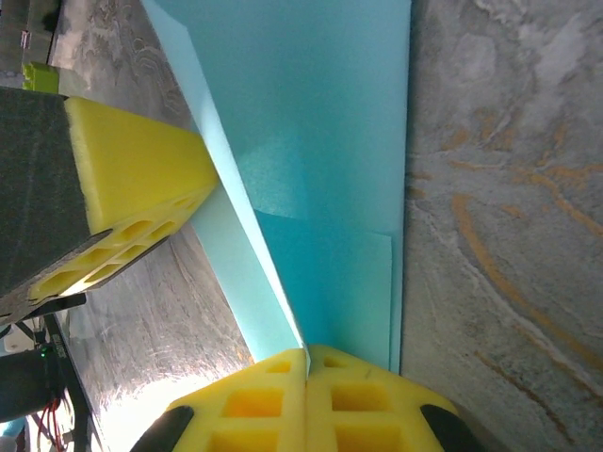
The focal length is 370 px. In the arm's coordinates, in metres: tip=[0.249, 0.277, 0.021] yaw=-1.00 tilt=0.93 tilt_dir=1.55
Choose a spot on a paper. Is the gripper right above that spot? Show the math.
Paper: at (320, 141)
Spot straight below the gripper: (325, 359)
Error right in the picture: about 0.011 m
Error up in the picture: about 0.054 m
Picture right, in the arm's axes = (cos(yaw), sin(yaw)) = (cos(-1.00), sin(-1.00)) = (0.540, -0.841)
Picture up, in the arm's axes = (-sin(yaw), cos(yaw)) = (0.841, 0.540)
Move = error right * picture right + error up * picture up = 0.011 * (0.540, -0.841) + 0.054 * (0.841, 0.540) = (0.051, 0.020) m
New position = tip + move = (0.249, 0.277) + (0.051, 0.020) = (0.300, 0.297) m
Length of the move = sqrt(0.051^2 + 0.020^2) = 0.055 m
Lined up (within 0.02 m)? 0.055 >= 0.02, so no
